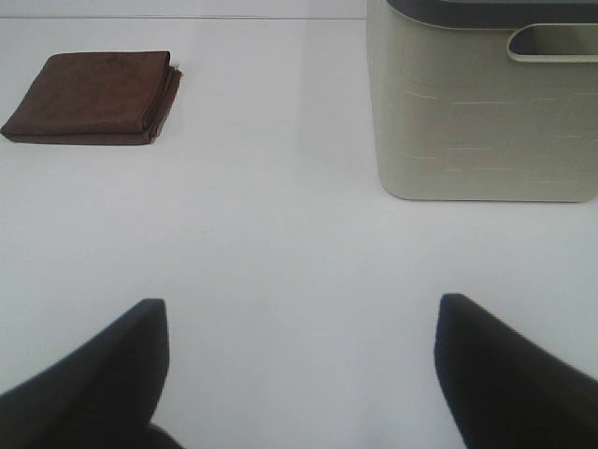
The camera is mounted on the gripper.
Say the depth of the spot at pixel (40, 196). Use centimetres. 48.5 centimetres
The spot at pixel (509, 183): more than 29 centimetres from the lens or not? yes
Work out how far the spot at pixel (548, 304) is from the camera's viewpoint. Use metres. 0.390 metres
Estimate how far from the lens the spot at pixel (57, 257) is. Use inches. 17.1 inches
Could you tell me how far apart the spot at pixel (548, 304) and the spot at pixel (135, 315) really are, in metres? 0.379 metres
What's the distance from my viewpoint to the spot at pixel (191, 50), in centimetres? 65.5 centimetres
